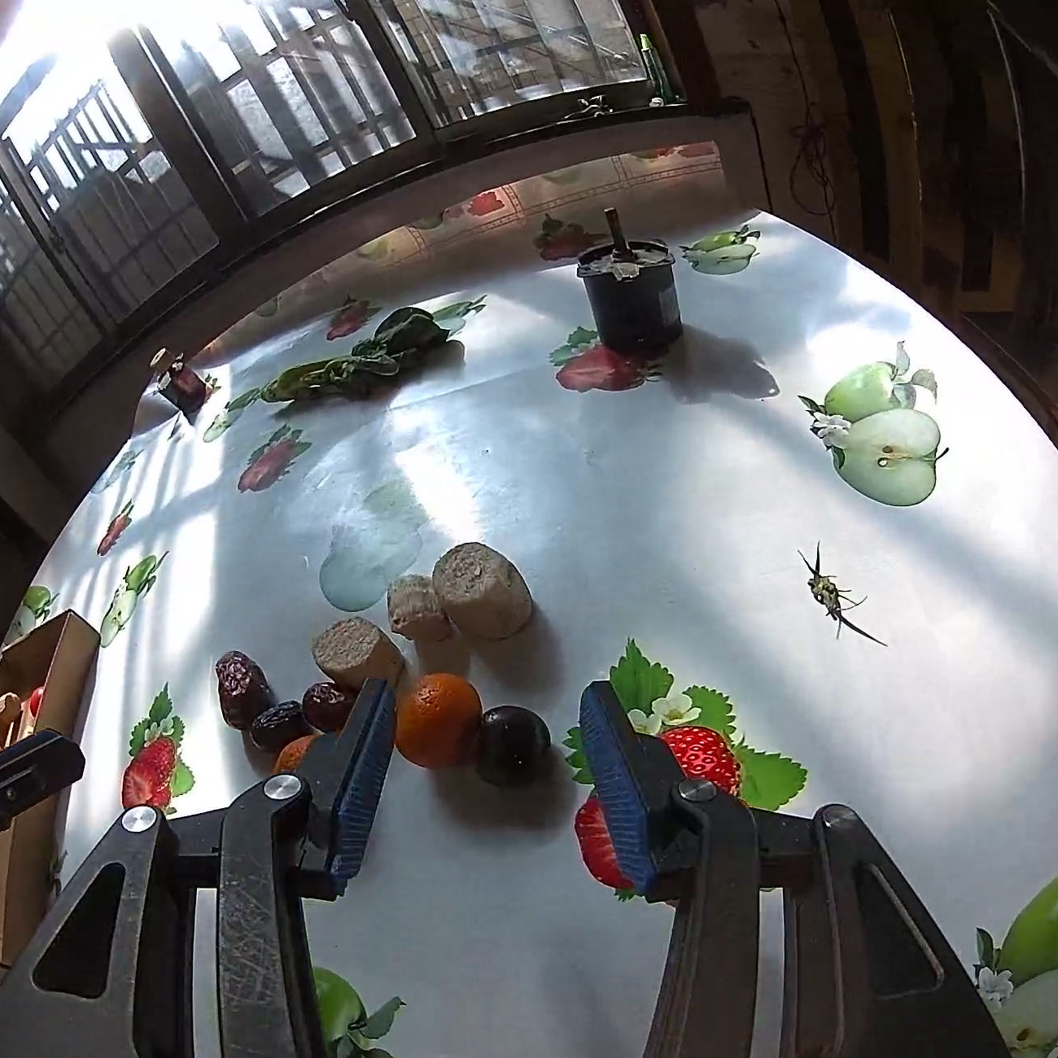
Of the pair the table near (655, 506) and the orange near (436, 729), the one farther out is the table.
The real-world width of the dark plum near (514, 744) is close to 2.4 centimetres.
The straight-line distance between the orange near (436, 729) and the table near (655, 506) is 13.1 centimetres.
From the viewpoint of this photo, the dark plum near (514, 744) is 14.8 centimetres away.
